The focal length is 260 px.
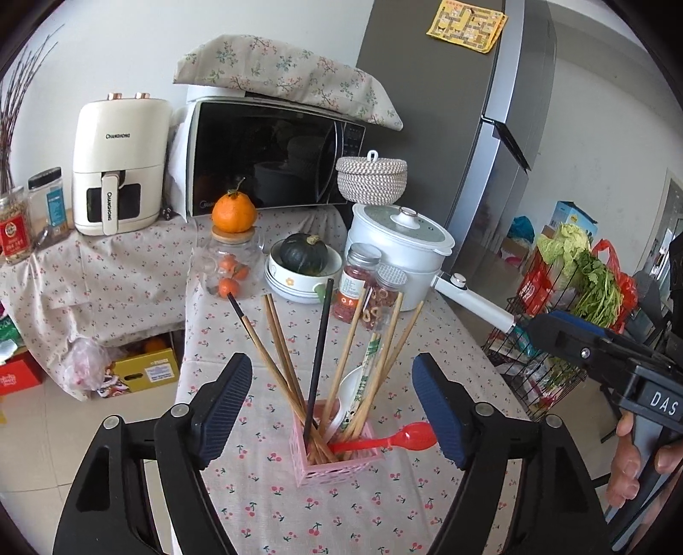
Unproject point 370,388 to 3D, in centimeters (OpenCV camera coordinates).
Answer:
(3.5, 9.5, 23.5)

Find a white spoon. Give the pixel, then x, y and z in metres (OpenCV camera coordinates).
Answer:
(348,391), at (0.015, 0.106, 0.254)

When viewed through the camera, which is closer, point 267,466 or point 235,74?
point 267,466

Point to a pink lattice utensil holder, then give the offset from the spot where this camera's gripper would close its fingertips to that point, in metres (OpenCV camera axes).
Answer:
(337,467), offset (0.004, 0.127, 0.066)

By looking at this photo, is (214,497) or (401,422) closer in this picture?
(214,497)

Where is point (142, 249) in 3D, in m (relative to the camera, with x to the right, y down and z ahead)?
(-0.431, -0.086, 0.473)

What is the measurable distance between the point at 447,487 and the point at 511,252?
283.4 centimetres

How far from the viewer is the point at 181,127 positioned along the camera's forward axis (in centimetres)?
41.8

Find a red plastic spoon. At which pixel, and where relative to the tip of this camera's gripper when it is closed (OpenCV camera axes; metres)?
[394, 438], offset (0.056, 0.103, 0.077)

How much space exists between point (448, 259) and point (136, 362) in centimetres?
93.1

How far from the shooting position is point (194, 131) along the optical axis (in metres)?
0.381

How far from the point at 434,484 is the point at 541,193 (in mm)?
3262

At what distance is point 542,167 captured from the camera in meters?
2.084

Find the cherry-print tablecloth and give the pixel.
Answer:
[273, 512]

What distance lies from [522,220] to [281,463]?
2.986 m

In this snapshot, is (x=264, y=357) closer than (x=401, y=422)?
Yes

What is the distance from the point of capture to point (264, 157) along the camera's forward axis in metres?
0.523

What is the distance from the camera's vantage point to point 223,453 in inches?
10.17

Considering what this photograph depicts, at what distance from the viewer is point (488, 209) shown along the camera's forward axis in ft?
2.468

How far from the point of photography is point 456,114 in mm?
592

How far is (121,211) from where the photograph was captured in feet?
1.298
